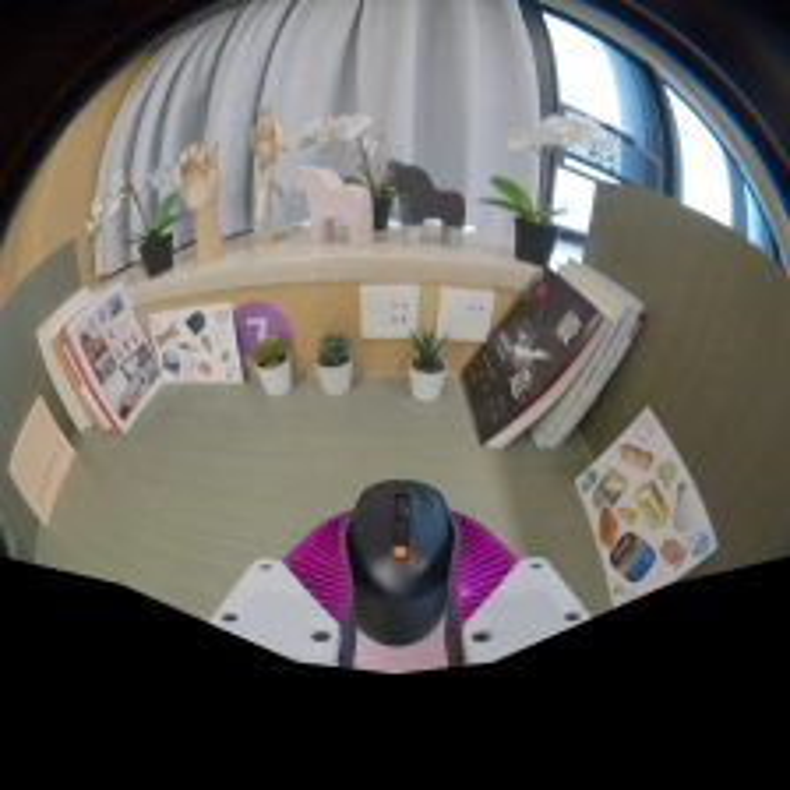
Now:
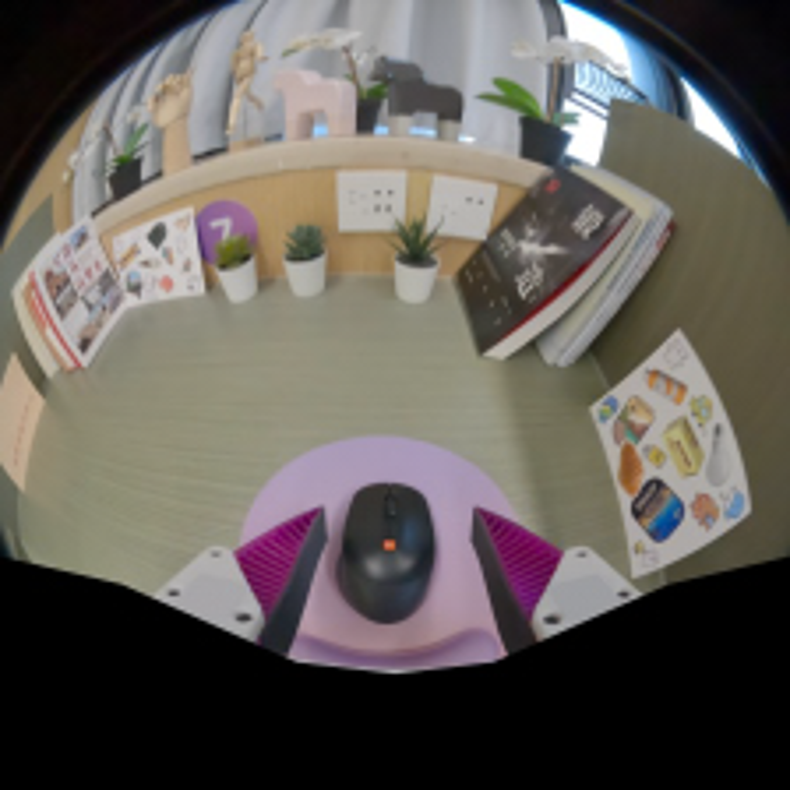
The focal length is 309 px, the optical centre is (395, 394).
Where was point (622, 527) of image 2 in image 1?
[603, 574]
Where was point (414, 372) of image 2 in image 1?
[428, 462]
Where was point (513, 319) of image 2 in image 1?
[508, 414]
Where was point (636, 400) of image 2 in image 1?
[612, 471]
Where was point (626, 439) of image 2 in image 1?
[603, 503]
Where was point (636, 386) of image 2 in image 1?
[612, 459]
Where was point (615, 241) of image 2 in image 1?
[590, 343]
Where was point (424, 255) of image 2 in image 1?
[435, 362]
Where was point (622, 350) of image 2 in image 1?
[603, 428]
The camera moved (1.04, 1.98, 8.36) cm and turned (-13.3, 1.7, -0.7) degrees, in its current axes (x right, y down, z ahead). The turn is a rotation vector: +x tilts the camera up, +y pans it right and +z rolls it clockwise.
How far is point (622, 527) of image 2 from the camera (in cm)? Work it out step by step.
Same point in image 1: (603, 574)
Lens distortion: too large to triangulate
Depth by eye ~ 22.6 cm
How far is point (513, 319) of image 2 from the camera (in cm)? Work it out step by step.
Same point in image 1: (508, 414)
Lens distortion: too large to triangulate
Depth by eye ~ 31.6 cm
